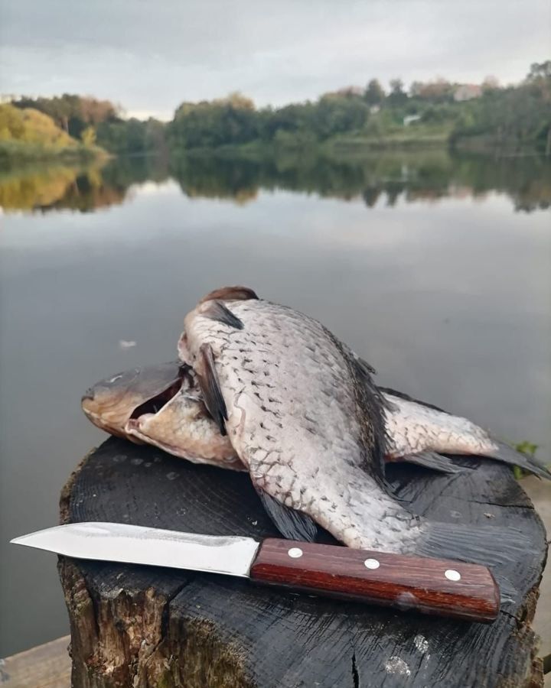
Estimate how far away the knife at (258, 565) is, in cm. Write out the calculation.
Opposite edges: (24, 535), (501, 605)
Actual size across the view ≈ 25.2 cm
Size in pixels = √((501 − 24)² + (605 − 535)²) = 482 px
Focal length ≈ 570 px
Depth = focal length × actual size / size in pixels = 570 × 25.2 / 482 = 29.8 cm
